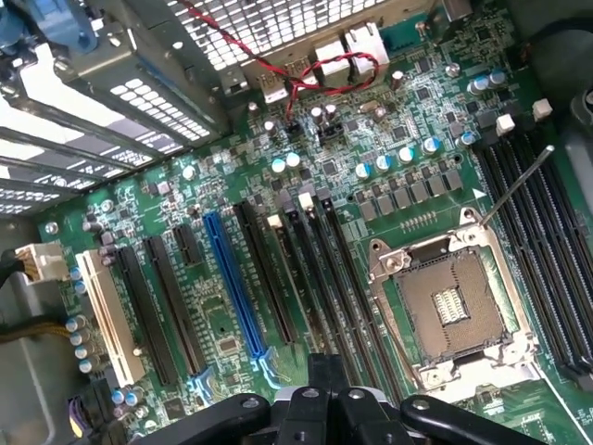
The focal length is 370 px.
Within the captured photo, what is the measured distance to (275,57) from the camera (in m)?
0.195

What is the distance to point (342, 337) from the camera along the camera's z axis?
219 mm

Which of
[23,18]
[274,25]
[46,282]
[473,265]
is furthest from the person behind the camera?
[46,282]

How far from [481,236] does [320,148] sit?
10.8cm

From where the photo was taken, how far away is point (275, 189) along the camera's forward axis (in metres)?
0.225

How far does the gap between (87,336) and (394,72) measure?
10.00 inches

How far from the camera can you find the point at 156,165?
0.233 meters

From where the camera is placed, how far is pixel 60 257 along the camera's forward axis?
0.230 m

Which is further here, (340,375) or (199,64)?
(199,64)

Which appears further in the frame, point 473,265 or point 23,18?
point 473,265

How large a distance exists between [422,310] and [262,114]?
0.153 metres

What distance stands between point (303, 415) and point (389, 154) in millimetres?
165

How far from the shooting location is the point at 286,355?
22.5cm

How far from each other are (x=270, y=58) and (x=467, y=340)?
19.5 cm

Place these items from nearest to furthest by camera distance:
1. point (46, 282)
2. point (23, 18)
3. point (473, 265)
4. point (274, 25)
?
point (23, 18) < point (274, 25) < point (473, 265) < point (46, 282)

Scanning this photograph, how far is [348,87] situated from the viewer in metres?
0.217

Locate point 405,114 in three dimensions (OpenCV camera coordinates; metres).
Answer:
(0.066, -0.067, 0.217)

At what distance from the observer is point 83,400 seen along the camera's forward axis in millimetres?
213

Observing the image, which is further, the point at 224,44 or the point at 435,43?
the point at 435,43

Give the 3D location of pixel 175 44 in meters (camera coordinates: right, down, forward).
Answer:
(-0.051, -0.078, 0.155)

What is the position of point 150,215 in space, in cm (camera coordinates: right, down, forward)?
(-9.3, -0.7, 23.3)

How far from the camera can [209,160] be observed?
0.229 m

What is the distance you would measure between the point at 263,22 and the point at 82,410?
0.231 meters
